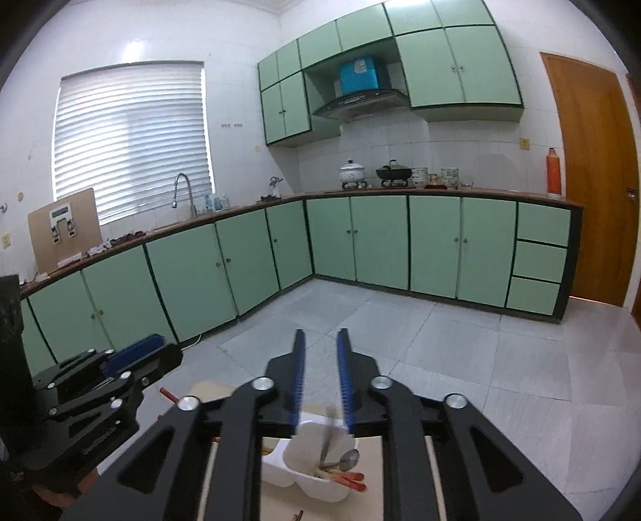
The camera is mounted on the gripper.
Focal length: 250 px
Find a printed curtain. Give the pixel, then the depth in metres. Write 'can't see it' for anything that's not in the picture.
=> can't see it
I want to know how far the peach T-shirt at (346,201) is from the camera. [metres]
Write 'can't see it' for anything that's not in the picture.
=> can't see it
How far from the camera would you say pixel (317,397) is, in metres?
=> 1.01 m
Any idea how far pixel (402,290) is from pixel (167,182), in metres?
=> 2.07 m
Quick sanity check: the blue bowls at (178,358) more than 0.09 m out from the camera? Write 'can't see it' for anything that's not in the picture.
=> can't see it
